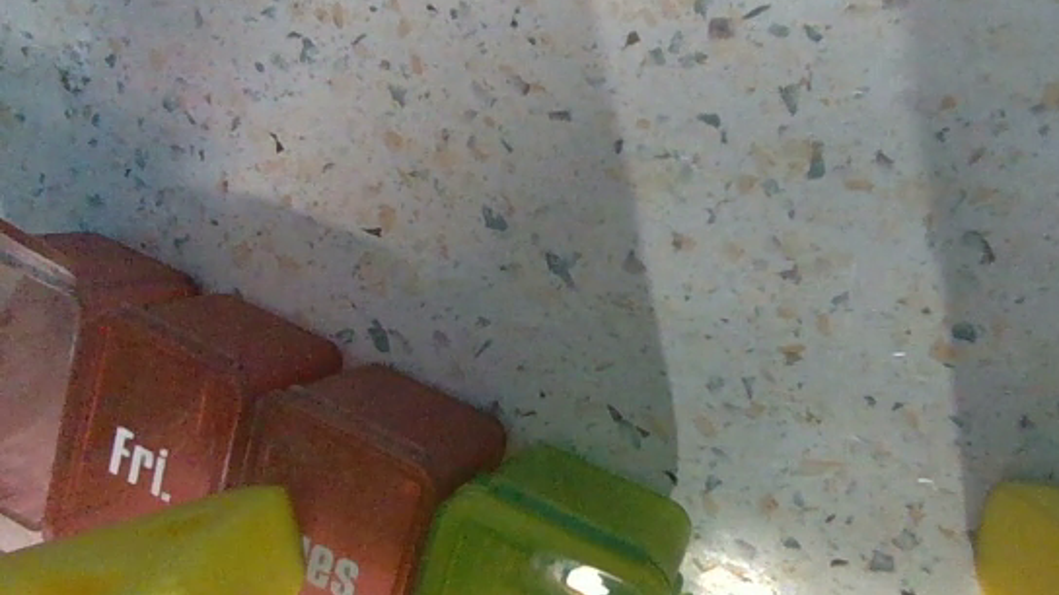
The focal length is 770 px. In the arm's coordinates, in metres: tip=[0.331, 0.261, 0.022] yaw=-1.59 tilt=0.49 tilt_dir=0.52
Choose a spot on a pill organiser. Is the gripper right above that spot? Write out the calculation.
Pill organiser: at (370, 457)
Spot straight below the gripper: (637, 523)
Gap right in the picture ≈ -0.030 m
Gap up in the picture ≈ 0.008 m
Picture right, in the arm's axes = (cos(yaw), sin(yaw)) = (cos(-1.59), sin(-1.59)) = (-0.019, -1.000)
Picture up, in the arm's axes = (-sin(yaw), cos(yaw)) = (1.000, -0.019)
Move = gap right × picture right + gap up × picture up = -0.030 × (-0.019, -1.000) + 0.008 × (1.000, -0.019) = (0.009, 0.030) m
New position = tip + move = (0.331, 0.261) + (0.009, 0.030) = (0.340, 0.291) m
Distance to move = √(0.009² + 0.030²) = 0.031 m
Lined up (within 0.02 m)? 0.031 ≥ 0.02, so no
